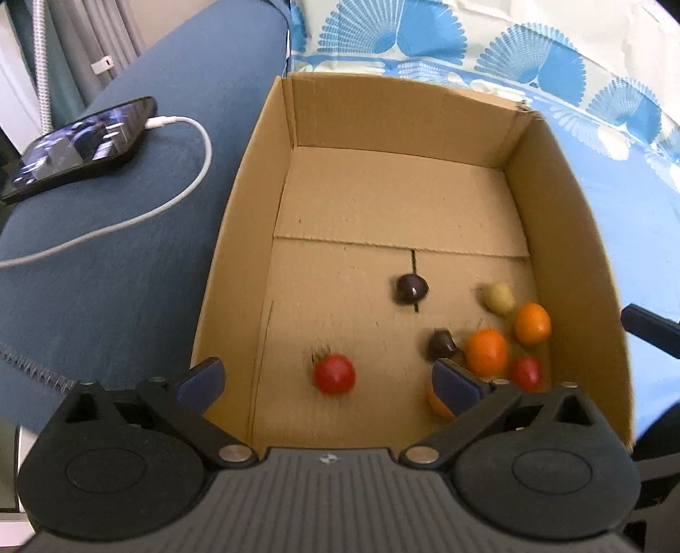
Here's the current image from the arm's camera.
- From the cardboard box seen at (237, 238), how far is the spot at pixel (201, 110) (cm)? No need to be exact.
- 14 centimeters
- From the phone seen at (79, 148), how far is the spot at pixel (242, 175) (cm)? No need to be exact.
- 14 centimeters
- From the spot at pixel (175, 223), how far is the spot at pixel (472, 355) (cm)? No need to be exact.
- 24 centimeters
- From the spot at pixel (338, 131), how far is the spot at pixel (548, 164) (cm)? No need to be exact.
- 23 centimeters
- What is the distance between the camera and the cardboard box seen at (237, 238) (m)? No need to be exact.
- 0.20 meters
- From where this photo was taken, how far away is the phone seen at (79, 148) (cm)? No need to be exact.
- 16 centimeters
